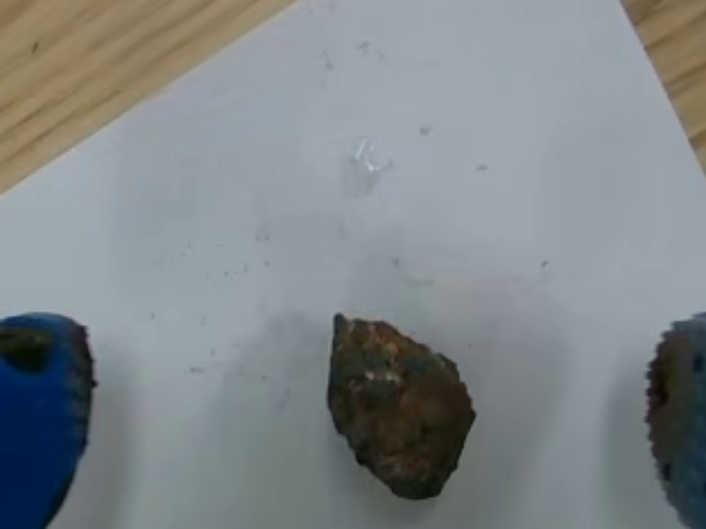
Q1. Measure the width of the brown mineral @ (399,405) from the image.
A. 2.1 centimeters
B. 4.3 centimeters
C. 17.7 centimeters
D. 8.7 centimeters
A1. A.

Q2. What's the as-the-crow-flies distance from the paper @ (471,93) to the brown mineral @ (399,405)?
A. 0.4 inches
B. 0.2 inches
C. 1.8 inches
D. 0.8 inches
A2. C.

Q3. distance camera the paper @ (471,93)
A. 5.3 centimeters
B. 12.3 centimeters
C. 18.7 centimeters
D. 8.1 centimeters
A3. B.

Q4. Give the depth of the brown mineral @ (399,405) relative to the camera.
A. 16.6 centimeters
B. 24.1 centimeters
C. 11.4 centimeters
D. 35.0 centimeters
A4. C.

